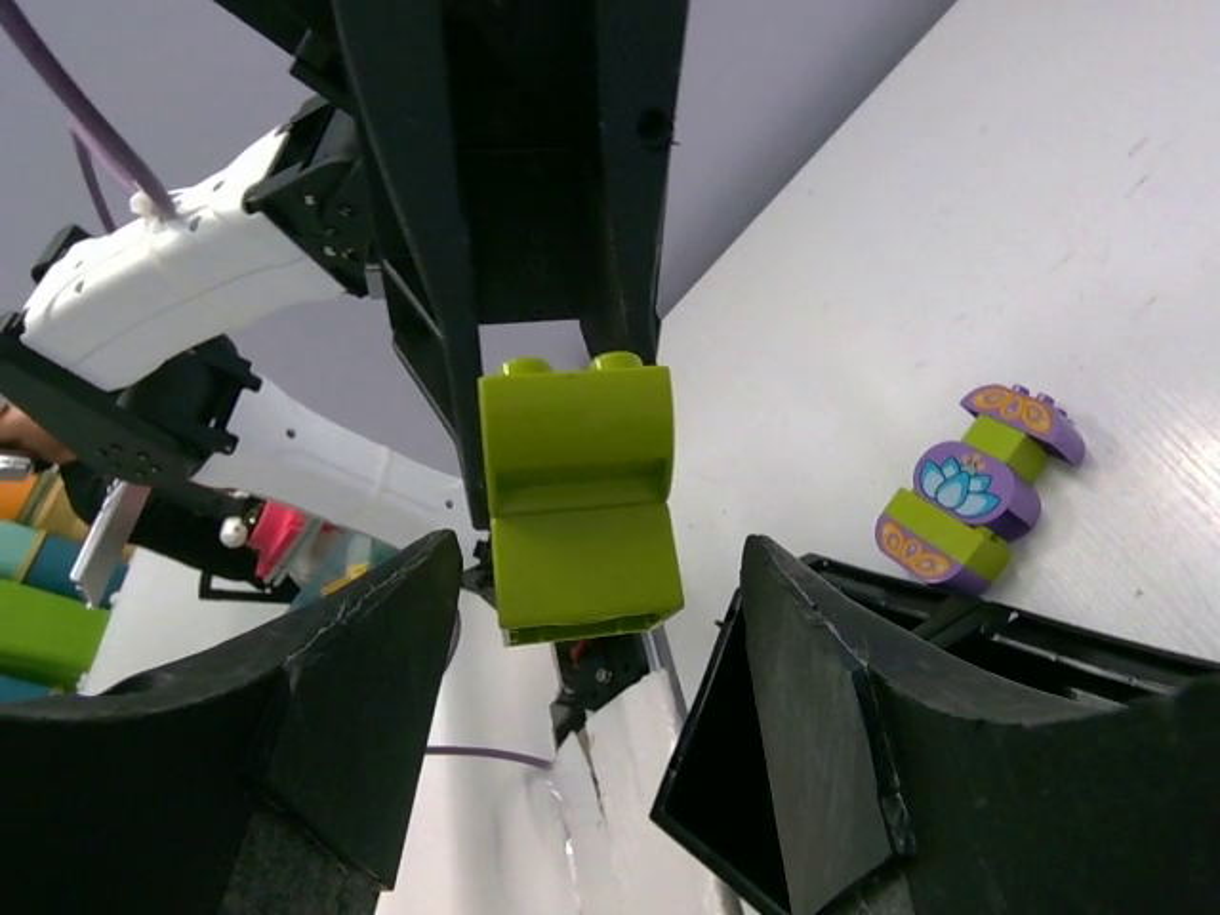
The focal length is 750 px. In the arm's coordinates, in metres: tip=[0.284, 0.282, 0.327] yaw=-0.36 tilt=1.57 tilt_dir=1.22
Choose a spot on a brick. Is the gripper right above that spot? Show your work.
Brick: pixel (576, 496)
Going straight down, the gripper lands at: (1151, 822)
Offset right in the image ≈ 0.014 m (as if seen from straight overhead; perspective puts the point's pixel left of the landing spot)
Offset up in the image ≈ -0.004 m
Image right, in the arm's axes = (cos(yaw), sin(yaw)) = (cos(-0.36), sin(-0.36)) = (0.936, -0.352)
Image up, in the arm's axes = (-sin(yaw), cos(yaw)) = (0.352, 0.936)
Move = offset right × image right + offset up × image up = 0.014 × (0.936, -0.352) + (-0.004) × (0.352, 0.936) = (0.012, -0.009) m
New position = tip + move = (0.284, 0.282) + (0.012, -0.009) = (0.296, 0.273) m
Length of the move = √(0.012² + (-0.009)²) = 0.015 m
Lined up (within 0.02 m)? 0.015 < 0.02, so yes
